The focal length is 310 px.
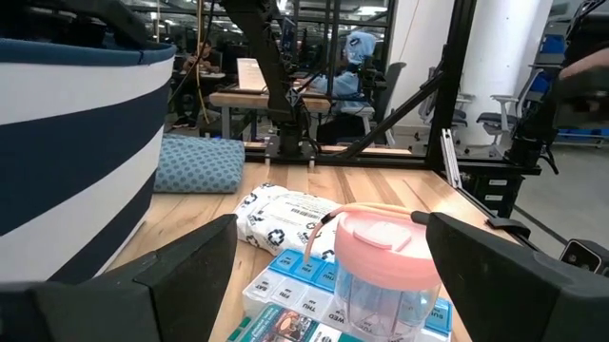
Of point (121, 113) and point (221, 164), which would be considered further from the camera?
point (221, 164)

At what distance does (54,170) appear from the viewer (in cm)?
16.0

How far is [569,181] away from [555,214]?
3.795ft

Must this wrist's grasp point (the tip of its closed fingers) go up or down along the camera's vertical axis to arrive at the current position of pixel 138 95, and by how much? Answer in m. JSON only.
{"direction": "up", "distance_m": 0.077}

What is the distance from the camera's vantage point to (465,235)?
3.34 inches

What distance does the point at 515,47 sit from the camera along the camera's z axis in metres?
3.531

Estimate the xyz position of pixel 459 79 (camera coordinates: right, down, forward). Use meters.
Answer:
(0.350, -0.219, 0.703)

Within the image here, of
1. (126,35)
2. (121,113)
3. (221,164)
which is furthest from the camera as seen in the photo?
(221,164)

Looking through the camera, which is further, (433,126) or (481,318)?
(433,126)

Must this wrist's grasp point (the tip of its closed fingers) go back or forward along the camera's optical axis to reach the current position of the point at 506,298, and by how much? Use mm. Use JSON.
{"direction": "back", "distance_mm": 39}

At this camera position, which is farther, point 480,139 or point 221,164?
point 480,139

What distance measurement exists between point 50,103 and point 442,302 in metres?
0.335

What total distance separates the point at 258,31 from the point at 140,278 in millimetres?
566

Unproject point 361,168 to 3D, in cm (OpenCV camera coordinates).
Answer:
(13.6, -1.5, 76.8)

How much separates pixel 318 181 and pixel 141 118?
46.1 cm

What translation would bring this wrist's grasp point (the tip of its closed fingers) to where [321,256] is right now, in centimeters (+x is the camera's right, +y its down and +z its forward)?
(0.7, 7.7, 24.9)

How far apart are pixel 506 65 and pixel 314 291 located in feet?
13.958

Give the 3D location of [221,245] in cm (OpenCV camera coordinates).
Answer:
(-2.5, 2.1, 8.9)

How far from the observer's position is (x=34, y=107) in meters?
0.139

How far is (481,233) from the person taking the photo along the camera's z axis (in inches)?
3.44

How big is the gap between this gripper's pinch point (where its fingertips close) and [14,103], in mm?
145

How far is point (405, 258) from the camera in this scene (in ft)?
0.647

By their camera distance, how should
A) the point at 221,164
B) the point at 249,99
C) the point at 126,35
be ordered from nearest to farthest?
the point at 126,35 → the point at 221,164 → the point at 249,99

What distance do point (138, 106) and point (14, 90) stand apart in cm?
10.2

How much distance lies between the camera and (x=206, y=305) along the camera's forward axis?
0.081m

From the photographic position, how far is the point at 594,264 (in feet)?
1.171

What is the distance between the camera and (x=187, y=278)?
2.80 inches
